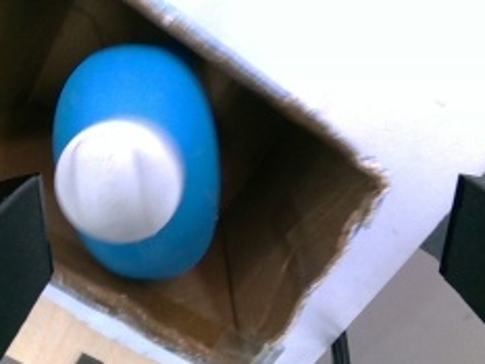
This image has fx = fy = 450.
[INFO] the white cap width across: 0.03 metres.
